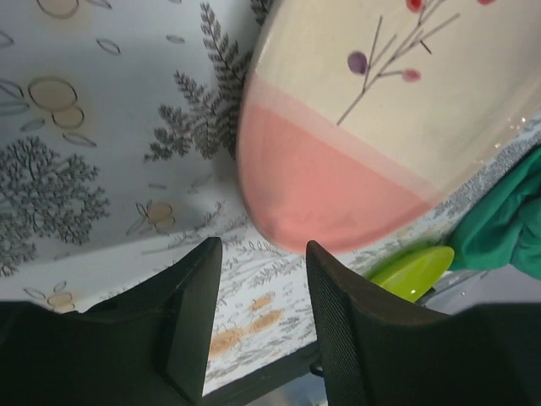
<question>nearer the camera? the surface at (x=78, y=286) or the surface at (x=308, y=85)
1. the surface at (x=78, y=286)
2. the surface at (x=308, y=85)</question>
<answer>2. the surface at (x=308, y=85)</answer>
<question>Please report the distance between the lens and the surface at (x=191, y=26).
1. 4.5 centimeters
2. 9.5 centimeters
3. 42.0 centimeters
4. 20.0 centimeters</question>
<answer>2. 9.5 centimeters</answer>
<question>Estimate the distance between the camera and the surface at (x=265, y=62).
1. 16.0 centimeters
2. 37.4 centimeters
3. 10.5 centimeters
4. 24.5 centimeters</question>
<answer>3. 10.5 centimeters</answer>
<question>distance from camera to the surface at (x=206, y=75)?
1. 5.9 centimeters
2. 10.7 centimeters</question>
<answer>2. 10.7 centimeters</answer>
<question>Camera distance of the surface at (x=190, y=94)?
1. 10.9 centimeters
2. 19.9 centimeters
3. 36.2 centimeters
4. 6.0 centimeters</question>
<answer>1. 10.9 centimeters</answer>
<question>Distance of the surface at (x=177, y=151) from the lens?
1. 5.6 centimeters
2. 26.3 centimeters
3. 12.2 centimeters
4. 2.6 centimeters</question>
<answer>3. 12.2 centimeters</answer>
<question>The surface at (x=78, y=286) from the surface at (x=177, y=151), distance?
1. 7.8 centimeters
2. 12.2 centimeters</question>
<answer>1. 7.8 centimeters</answer>
